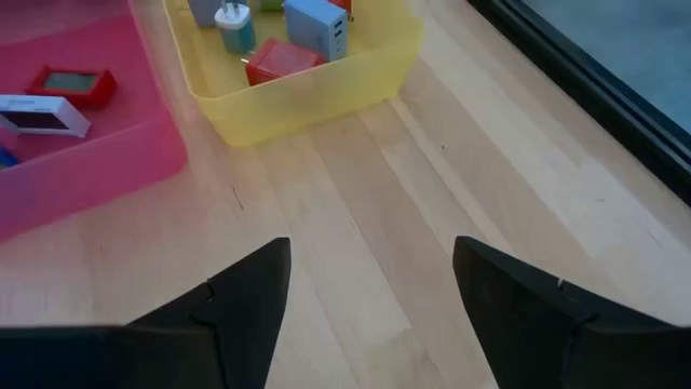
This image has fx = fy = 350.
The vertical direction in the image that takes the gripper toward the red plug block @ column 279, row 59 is up.
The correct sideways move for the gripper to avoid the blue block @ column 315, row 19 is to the right.
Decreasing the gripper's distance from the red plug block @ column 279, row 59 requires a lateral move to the left.
